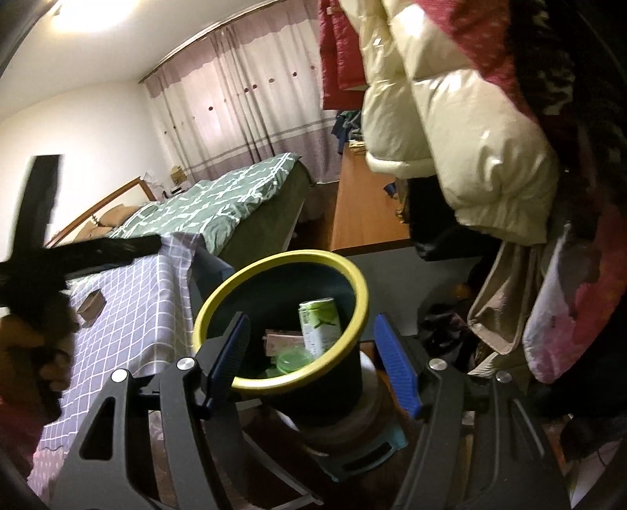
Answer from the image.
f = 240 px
**Is it the green lid at pixel [290, 359] or pixel [390, 287] that's closer to the camera? Answer in a sentence.**
Weighing the green lid at pixel [290, 359] against pixel [390, 287] for camera distance, the nearer is the green lid at pixel [290, 359].

**Judging by depth only, is pixel [240, 174] nearer to the viewer than the green can at pixel [318, 325]? Write 1 for yes and 0 for no.**
0

**Give the depth of pixel [391, 228] relative to the camera. No need to be exact. Answer in a sentence.**
From the look of it, pixel [391, 228] is 0.60 m from the camera.

**Find the distance between pixel [238, 154] and the camera. No need to be exact. Answer in a sentence.**
Pixel [238, 154] has a depth from the camera of 2.85 m.

**What's the distance to pixel [180, 113] from the camera position? No need to be exact. Answer in a sentence.**
Relative to the camera, pixel [180, 113] sits at a depth of 2.57 m.

**Between pixel [322, 244] and pixel [119, 341], which is nearer the lens? Answer in a sentence.**
Comparing pixel [119, 341] and pixel [322, 244], the smaller distance from the camera belongs to pixel [119, 341].

